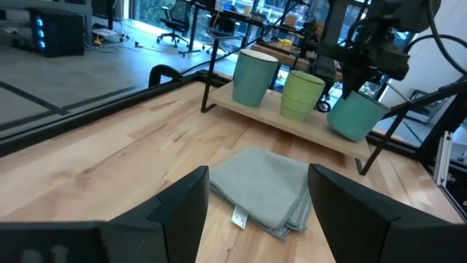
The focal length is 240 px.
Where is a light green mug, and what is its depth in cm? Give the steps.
Location: (303, 86)
Opposite edges: (293, 119), (308, 73)
Size in pixels = √((308 − 293)² + (119 − 73)²) = 48 px
Actual size ≈ 11.1 cm
Depth = focal length × actual size / size in pixels = 240 × 11.1 / 48 = 55.5 cm
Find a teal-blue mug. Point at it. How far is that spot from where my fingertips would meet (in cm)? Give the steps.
Where the fingertips would meet: at (257, 175), depth ≈ 11.0 cm
Teal-blue mug: at (257, 64), depth ≈ 52.7 cm
Forward = object depth − fingertip depth = 52.7 − 11.0 = 41.7 cm
Right of the fingertips ≈ 3.7 cm
Down from the fingertips ≈ -17.3 cm
Distance = √(forward² + right² + down²) = √(41.7² + 3.7² + (-17.3)²) = 45.3 cm
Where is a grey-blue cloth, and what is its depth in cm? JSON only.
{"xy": [258, 180], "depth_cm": 38.8}
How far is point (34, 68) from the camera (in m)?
2.475
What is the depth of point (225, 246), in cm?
28.4
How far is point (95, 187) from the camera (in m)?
0.311
